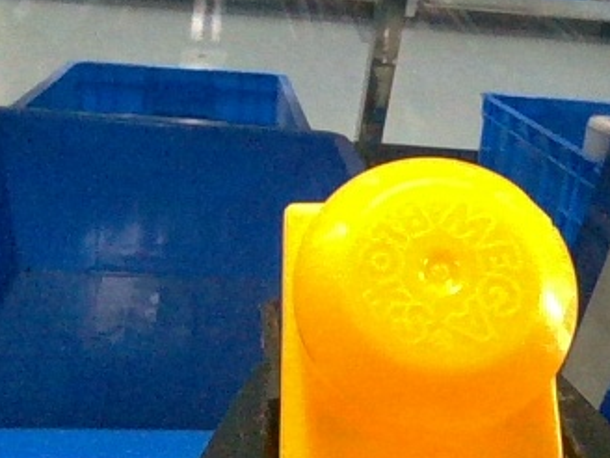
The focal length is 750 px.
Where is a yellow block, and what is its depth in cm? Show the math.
Position in the image: (430, 282)
Endpoints: (281, 406), (555, 406)
Apparent span = 555 - 281 = 274 px
Actual span ≈ 2.7 cm
Depth = focal length * actual span / apparent span = 750 * 2.7 / 274 = 7.4 cm
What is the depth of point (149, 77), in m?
1.16
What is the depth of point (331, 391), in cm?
7.2
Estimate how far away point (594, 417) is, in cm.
7.4
